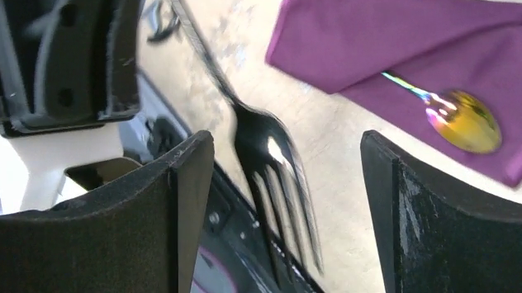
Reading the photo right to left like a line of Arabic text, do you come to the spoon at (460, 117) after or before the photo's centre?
before
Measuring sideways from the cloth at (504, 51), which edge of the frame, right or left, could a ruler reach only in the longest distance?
left
